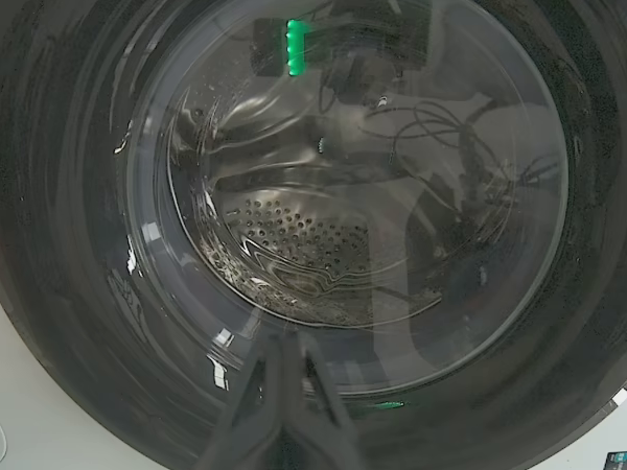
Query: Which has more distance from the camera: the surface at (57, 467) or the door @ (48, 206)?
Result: My answer is the surface at (57, 467).
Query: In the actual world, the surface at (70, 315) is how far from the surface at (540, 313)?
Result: They're about 12.2 inches apart.
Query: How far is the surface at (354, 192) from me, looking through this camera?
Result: 13.5 inches.
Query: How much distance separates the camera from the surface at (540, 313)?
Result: Estimated at 13.1 inches.
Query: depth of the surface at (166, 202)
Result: 13.8 inches or so.
